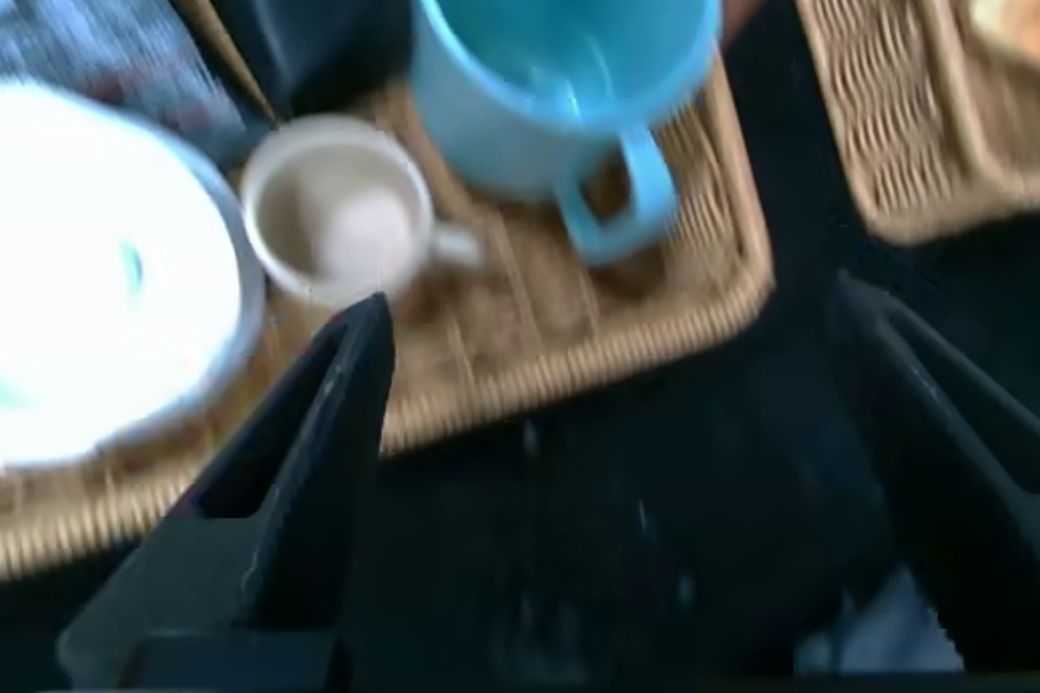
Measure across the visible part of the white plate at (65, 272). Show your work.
Physical size: about 9.7 cm
Opposite edges: (95, 105), (95, 452)
Size in the image = 452 - 105 = 347 px
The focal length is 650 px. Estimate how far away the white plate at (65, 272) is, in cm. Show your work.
Depth = focal length * physical size / size in the image = 650 * 9.7 / 347 = 18.2 cm
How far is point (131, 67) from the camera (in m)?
0.202
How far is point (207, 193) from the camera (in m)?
0.185
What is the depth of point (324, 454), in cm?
8.4
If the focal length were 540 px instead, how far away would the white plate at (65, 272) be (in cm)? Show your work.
Depth = focal length * physical size / size in the image = 540 * 9.7 / 347 = 15.1 cm
